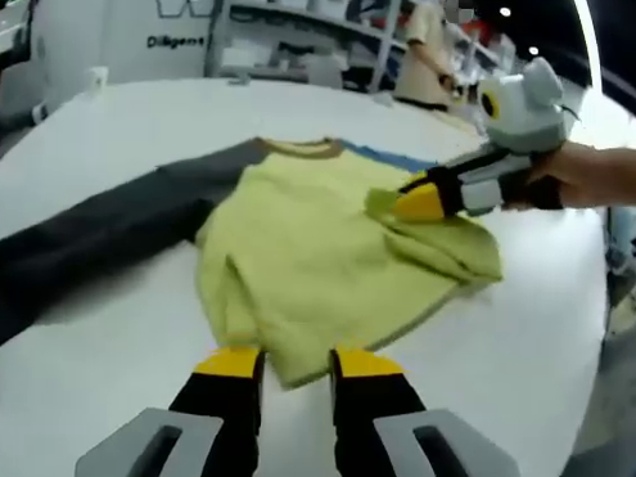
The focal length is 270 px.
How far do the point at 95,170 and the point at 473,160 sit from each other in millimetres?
391

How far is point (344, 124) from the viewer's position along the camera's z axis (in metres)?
0.546

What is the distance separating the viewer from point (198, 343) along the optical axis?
0.125 m

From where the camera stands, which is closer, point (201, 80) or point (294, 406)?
point (294, 406)

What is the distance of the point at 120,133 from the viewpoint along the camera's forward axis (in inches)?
12.22

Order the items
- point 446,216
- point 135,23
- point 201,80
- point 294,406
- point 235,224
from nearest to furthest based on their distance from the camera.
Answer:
point 294,406, point 235,224, point 446,216, point 201,80, point 135,23

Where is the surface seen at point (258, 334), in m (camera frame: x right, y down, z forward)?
(-0.029, 0.049, 0.130)

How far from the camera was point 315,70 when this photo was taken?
5.707ft

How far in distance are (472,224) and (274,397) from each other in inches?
8.46

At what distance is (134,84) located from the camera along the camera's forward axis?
637 millimetres

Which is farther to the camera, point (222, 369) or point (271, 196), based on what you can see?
point (271, 196)

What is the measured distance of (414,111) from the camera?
3.730ft

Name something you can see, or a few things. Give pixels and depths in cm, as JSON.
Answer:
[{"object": "garment", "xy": [330, 261], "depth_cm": 19.2}, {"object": "white table", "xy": [112, 358], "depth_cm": 10.0}]

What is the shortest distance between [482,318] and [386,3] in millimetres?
3340

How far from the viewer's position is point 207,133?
1.162 feet

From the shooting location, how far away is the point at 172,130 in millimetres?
342

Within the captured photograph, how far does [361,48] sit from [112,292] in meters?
3.388

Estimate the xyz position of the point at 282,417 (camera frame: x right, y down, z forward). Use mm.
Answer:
(-15, 83, 106)
